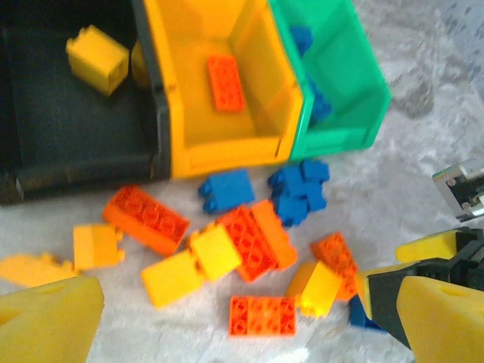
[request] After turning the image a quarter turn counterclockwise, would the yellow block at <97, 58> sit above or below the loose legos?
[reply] Below
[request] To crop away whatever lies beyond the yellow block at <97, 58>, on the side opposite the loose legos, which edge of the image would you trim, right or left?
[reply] Left
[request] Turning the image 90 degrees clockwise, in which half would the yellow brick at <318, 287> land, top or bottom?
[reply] Bottom
